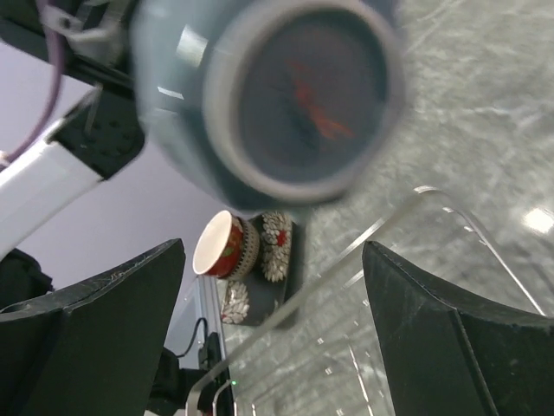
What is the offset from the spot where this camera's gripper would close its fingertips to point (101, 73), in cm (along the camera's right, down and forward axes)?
(-13.7, -12.2, 11.5)

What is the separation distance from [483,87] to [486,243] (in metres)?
0.173

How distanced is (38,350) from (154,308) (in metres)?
0.054

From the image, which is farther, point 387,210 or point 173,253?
point 387,210

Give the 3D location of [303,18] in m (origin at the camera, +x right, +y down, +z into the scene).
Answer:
(0.004, -0.041, 0.073)

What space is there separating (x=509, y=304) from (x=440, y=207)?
116 millimetres

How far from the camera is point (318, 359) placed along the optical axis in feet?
1.398

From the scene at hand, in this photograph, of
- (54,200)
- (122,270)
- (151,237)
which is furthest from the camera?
(151,237)

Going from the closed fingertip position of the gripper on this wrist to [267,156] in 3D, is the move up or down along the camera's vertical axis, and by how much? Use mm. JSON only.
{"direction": "up", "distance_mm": 30}

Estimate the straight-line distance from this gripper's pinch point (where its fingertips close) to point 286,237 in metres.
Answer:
0.405

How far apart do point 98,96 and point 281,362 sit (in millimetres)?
402

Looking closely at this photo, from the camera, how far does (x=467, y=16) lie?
414 millimetres

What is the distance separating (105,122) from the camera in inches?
10.93

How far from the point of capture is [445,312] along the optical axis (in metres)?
0.073

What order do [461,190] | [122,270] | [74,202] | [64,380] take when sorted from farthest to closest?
[74,202] → [461,190] → [122,270] → [64,380]

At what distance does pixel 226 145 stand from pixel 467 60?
1.375 ft

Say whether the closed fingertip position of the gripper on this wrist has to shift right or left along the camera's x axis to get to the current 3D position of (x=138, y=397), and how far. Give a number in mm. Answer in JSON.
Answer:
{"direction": "left", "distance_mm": 40}

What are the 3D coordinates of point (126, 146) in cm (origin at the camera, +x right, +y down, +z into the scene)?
(-13.5, -5.2, 29.2)

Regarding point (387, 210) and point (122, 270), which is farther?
point (387, 210)

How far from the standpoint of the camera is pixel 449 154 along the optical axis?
37.0cm

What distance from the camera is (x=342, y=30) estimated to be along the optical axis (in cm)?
7.8

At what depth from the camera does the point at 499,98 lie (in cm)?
34.3

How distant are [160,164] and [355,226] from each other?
400 millimetres

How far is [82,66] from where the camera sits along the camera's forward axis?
26.0 cm

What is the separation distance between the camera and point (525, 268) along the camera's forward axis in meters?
0.275

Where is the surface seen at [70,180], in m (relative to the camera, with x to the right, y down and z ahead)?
(-0.189, -0.023, 0.300)

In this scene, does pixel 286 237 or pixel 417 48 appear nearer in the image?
pixel 417 48
